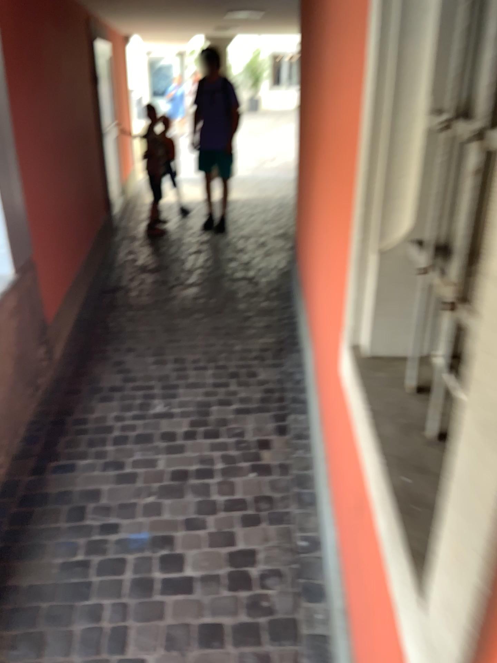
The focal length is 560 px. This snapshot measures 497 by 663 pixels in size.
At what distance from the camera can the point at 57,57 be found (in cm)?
362

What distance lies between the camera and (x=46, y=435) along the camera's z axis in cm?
253

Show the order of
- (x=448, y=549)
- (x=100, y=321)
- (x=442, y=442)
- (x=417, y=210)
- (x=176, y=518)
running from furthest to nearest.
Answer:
(x=100, y=321)
(x=176, y=518)
(x=417, y=210)
(x=442, y=442)
(x=448, y=549)

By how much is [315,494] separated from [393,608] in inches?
51.1

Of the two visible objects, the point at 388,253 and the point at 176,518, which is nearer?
the point at 388,253

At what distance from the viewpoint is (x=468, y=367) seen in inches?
23.5

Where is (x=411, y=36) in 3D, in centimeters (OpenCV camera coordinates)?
(32, -56, 108)

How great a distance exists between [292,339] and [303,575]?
1813mm

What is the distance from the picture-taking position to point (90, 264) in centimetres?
463

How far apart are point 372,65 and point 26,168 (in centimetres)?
215

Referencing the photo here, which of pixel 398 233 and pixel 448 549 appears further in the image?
pixel 398 233

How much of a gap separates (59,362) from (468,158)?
101 inches

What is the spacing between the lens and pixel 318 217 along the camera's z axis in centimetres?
270

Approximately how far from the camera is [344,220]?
1663 mm

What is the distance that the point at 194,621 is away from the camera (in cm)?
166

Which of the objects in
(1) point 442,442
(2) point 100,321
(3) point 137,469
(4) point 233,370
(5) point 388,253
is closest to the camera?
(1) point 442,442

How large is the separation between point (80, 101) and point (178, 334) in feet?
7.79

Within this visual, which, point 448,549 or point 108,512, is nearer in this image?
point 448,549

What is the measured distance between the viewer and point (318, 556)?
1862mm

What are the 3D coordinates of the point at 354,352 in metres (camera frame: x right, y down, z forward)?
(0.26, 0.07, 1.34)

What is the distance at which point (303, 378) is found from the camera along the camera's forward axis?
3.01 metres

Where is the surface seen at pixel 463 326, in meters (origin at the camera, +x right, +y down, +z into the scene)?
(0.33, 0.00, 0.86)

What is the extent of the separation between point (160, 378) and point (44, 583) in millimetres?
1348
